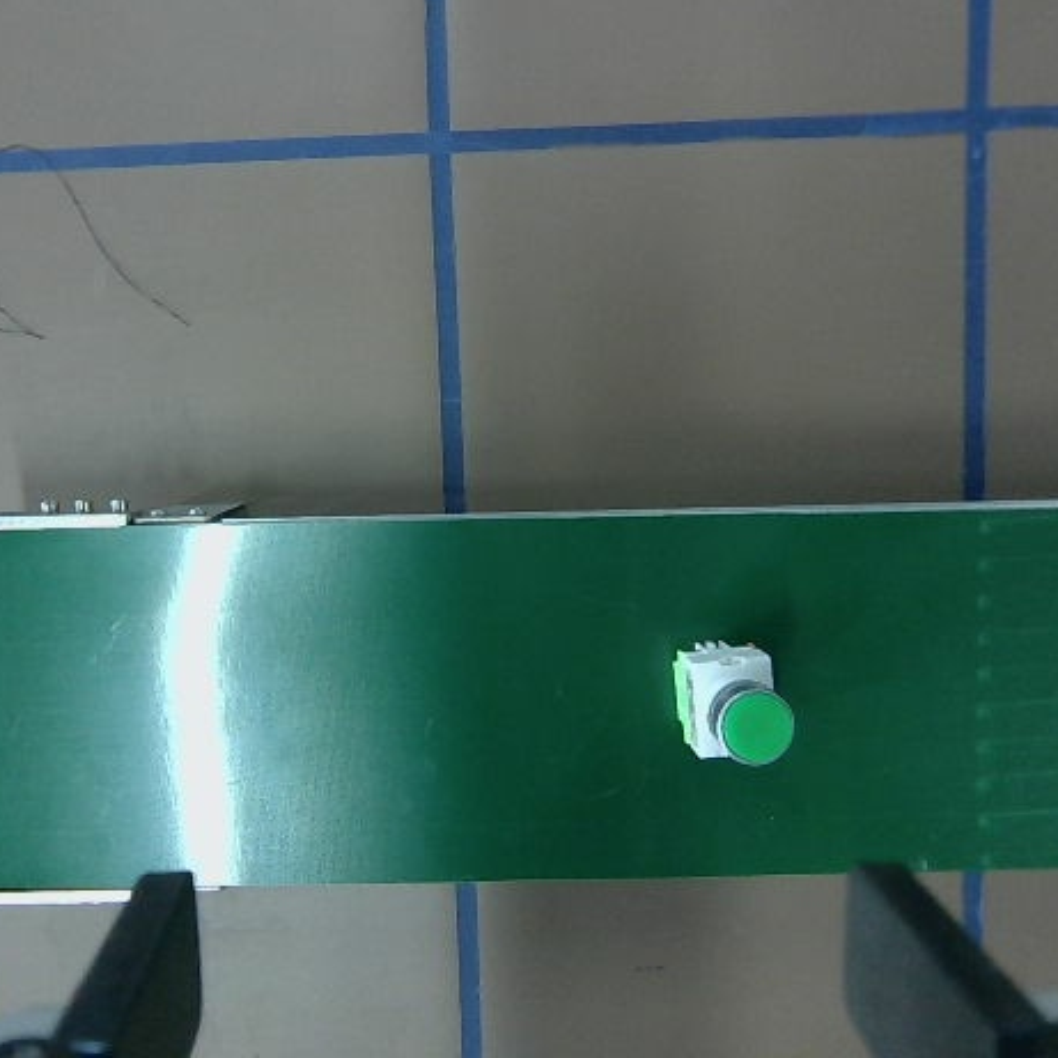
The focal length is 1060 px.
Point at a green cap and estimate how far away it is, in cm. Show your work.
Position in the image: (758, 724)
Edge pixels: (756, 689), (756, 765)
Apparent size = 765 - 689 = 76 px
Real size ≈ 2.7 cm
Distance = focal length · real size / apparent size = 1060 · 2.7 / 76 = 37.7 cm
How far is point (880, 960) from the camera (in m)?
0.134
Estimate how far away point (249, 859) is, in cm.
43.5
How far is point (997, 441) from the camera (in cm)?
49.0
